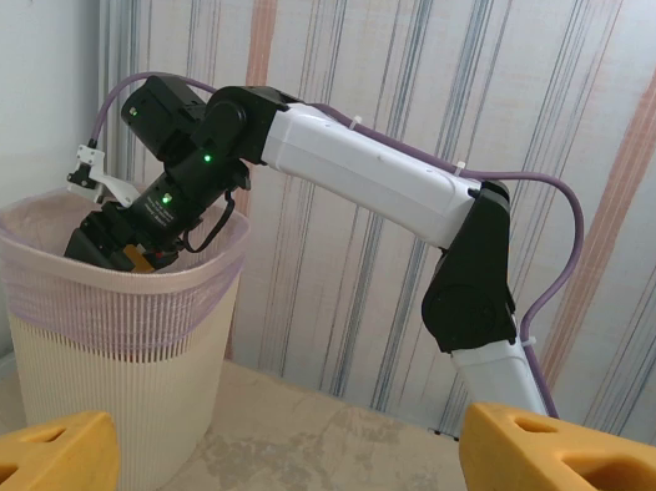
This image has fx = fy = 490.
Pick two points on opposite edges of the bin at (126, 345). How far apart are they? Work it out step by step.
Real size ≈ 23.2 cm
Opposite edges: (11, 332), (220, 358)
Size in pixels = √((220 - 11)² + (358 - 332)²) = 211 px
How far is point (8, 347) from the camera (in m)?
0.84
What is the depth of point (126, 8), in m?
0.78
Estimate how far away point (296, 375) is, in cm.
88.4
